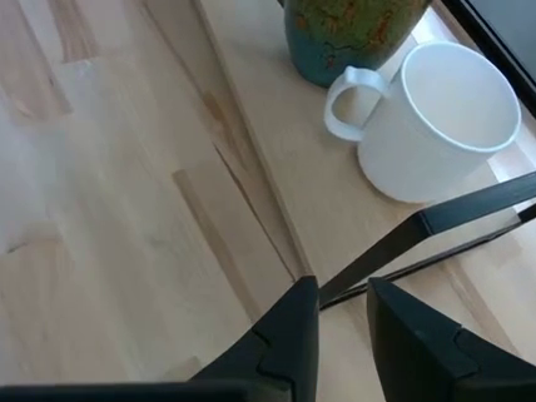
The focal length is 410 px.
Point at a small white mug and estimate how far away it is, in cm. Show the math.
Position in the image: (445, 119)
Endpoints: (359, 160), (486, 60)
Span in the image = sqrt((486 - 359)**2 + (160 - 60)**2) = 162 px
True span ~ 10.9 cm
Depth = focal length * true span / span in the image = 410 * 10.9 / 162 = 27.6 cm
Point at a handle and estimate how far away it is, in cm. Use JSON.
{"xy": [356, 77], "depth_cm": 25.3}
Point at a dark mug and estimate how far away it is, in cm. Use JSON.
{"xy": [345, 33], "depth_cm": 28.0}
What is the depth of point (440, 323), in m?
0.079
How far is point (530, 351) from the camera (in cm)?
35.7
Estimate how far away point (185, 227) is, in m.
0.314
